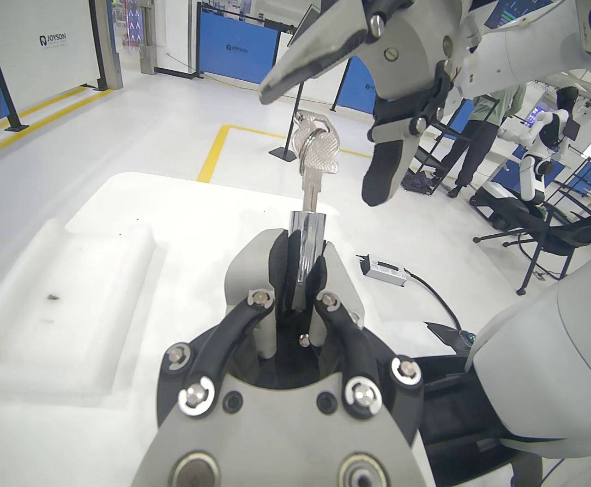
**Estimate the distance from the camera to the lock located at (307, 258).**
Approximately 107 millimetres.

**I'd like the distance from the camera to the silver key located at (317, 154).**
Approximately 116 millimetres.

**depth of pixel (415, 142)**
Approximately 142 millimetres.

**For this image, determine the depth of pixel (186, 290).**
Approximately 362 millimetres.

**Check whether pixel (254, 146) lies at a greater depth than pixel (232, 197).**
Yes.

